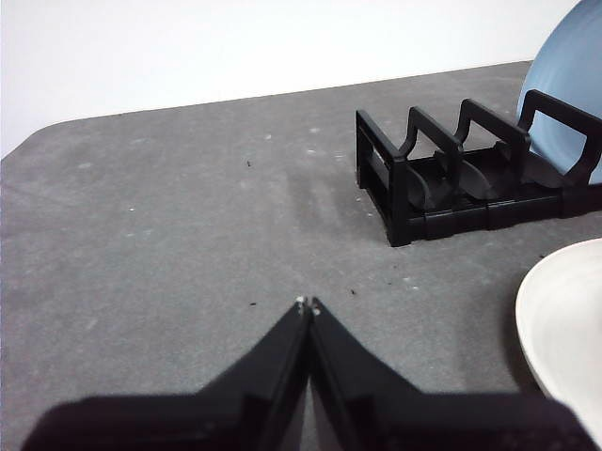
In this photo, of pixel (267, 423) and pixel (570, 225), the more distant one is pixel (570, 225).
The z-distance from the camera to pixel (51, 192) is nineteen inches.
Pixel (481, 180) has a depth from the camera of fifteen inches.
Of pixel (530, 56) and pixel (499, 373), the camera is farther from pixel (530, 56).
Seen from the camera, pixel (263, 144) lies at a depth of twenty-two inches.
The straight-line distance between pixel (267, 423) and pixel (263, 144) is twenty inches.
